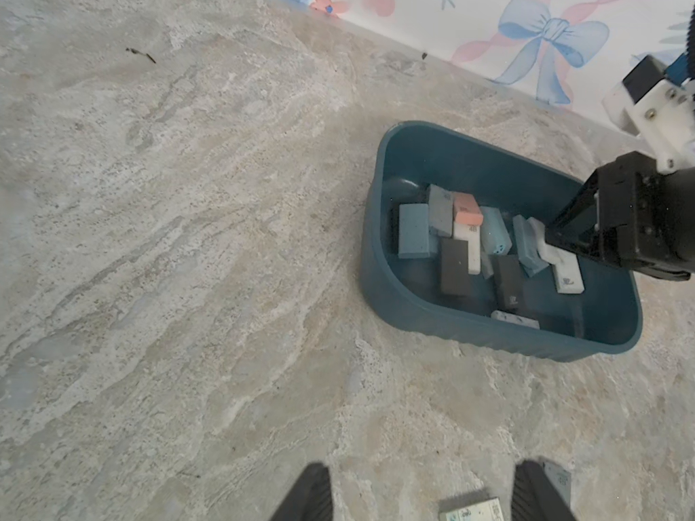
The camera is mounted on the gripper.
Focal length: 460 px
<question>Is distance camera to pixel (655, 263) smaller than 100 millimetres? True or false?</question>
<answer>false</answer>
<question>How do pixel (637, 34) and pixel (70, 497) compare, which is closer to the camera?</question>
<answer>pixel (70, 497)</answer>
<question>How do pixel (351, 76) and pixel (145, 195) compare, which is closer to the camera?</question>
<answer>pixel (145, 195)</answer>
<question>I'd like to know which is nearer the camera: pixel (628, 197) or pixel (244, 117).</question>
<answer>pixel (628, 197)</answer>
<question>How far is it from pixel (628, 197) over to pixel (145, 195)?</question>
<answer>325 millimetres</answer>
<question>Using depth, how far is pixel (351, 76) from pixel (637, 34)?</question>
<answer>369 millimetres</answer>
